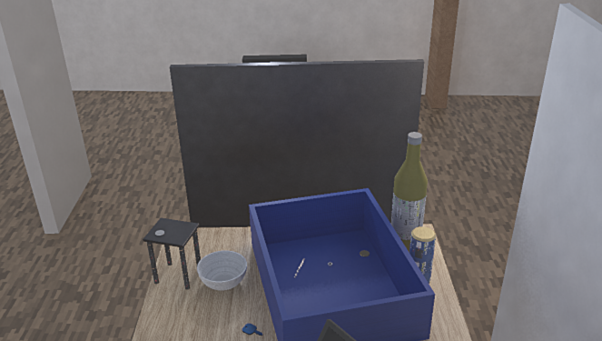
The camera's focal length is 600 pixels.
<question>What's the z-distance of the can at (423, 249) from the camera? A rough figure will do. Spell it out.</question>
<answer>one hundred twenty-nine centimetres</answer>
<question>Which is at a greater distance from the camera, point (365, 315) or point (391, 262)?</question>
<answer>point (391, 262)</answer>
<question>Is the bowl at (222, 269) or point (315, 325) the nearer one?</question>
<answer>point (315, 325)</answer>
